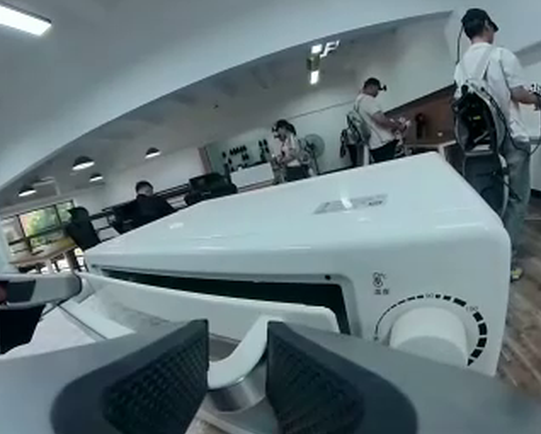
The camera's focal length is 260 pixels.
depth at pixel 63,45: 2.46 meters.
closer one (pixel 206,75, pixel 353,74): Pixel 206,75.
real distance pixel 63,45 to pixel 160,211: 3.00 meters.
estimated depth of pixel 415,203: 0.14 meters.
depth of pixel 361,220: 0.14 meters.
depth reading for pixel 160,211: 2.29 meters.
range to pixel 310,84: 4.49 meters.
